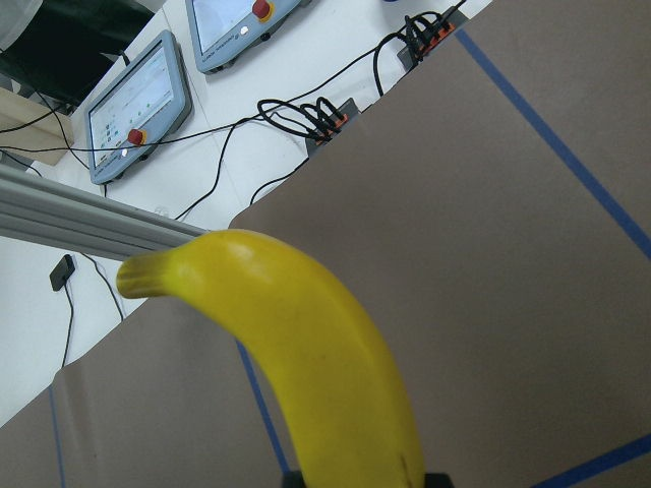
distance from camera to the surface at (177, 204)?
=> The surface at (177, 204) sits about 0.877 m away.
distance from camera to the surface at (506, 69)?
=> The surface at (506, 69) sits about 0.458 m away.
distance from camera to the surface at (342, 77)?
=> The surface at (342, 77) sits about 0.716 m away.
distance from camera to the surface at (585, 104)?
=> The surface at (585, 104) sits about 0.410 m away.
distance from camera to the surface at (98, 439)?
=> The surface at (98, 439) sits about 0.690 m away.
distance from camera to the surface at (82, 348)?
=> The surface at (82, 348) sits about 0.950 m away.
